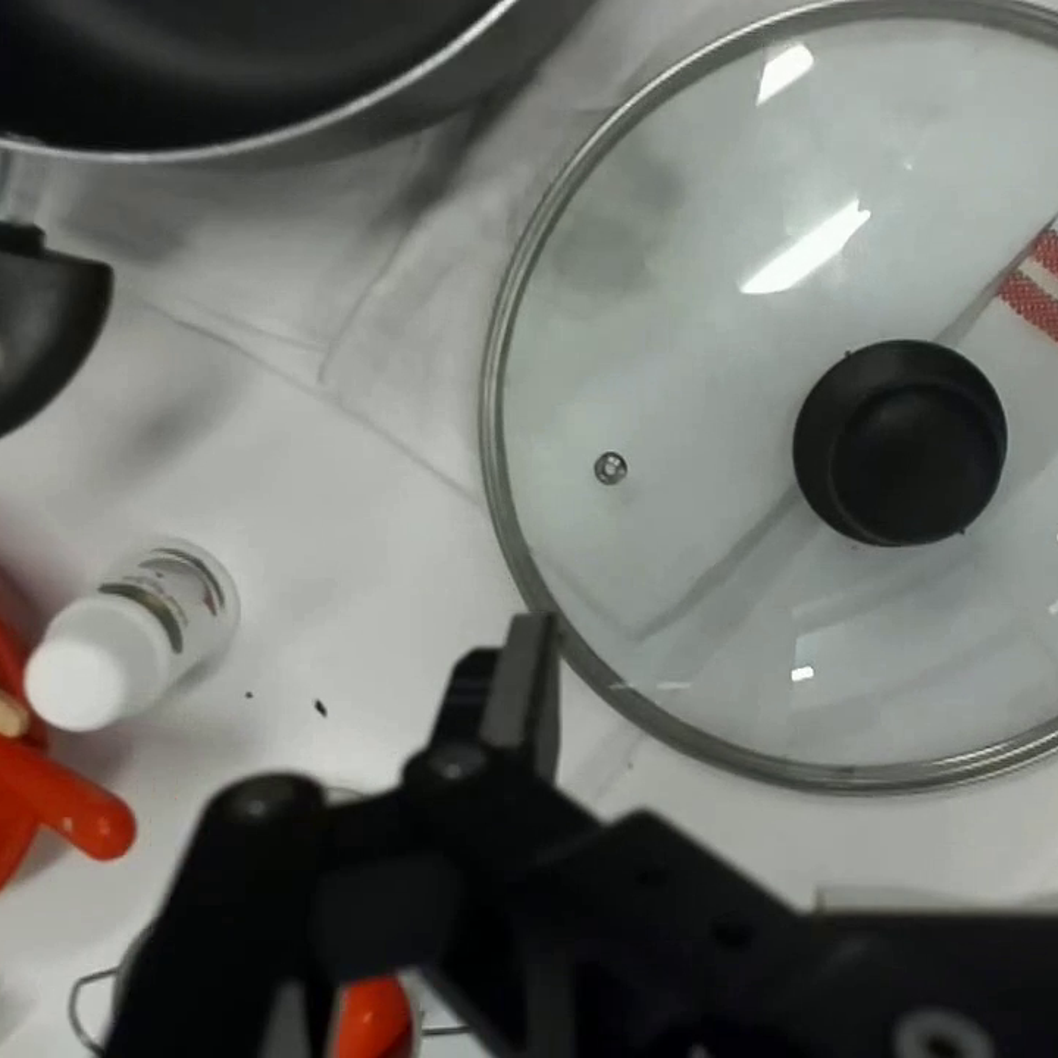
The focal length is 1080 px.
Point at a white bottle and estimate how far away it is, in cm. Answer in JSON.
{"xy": [132, 637], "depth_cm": 31.9}
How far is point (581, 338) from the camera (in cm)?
33.5
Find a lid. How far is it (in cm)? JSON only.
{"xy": [897, 376], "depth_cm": 28.3}
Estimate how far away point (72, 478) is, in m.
0.359
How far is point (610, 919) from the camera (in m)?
0.087
